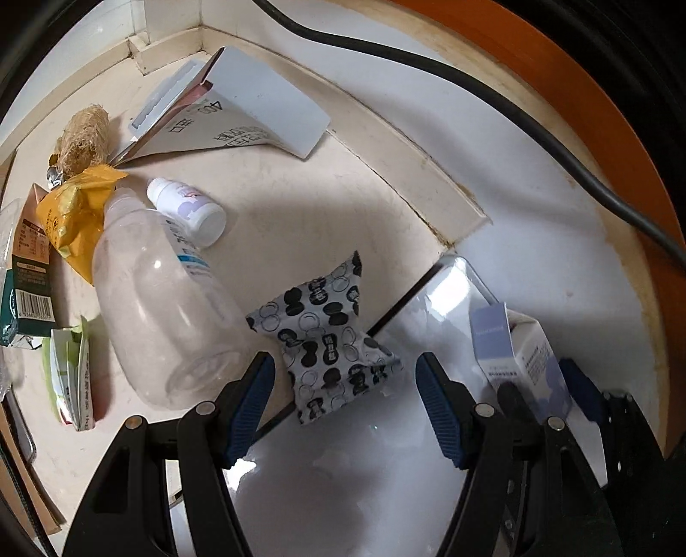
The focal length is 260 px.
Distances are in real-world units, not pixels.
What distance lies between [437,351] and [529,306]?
0.228ft

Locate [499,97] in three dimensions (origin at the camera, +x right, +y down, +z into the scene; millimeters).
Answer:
(54, -66, 60)

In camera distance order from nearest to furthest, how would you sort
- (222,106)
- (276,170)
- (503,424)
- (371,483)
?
(503,424), (222,106), (371,483), (276,170)

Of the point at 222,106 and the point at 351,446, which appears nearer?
the point at 222,106

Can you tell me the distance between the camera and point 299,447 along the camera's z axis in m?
0.12

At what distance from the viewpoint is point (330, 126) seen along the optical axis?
0.17 m

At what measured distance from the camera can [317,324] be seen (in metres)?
0.11

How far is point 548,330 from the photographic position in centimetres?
13.3

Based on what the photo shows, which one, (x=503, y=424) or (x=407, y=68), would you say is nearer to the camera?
(x=503, y=424)

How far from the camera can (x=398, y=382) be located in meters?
0.14

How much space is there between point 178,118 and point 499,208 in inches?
6.88

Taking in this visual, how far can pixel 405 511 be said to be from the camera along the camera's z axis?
11.3cm

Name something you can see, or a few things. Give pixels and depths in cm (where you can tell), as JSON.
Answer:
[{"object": "green box", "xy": [25, 296]}, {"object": "green-white packet", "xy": [69, 376]}, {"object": "clear plastic bottle", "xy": [162, 308]}, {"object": "yellow wrapper", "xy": [72, 214]}, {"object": "black cable", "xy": [471, 85]}, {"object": "small white pill bottle", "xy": [188, 210], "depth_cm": 10.8}]

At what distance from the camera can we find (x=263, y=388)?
0.324 feet

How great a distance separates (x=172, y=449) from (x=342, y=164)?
0.595 ft

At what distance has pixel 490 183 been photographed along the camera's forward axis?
114 millimetres

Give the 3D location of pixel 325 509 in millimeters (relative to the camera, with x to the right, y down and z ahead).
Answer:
(-9, 119, 106)

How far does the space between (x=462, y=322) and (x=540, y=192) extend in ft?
0.30
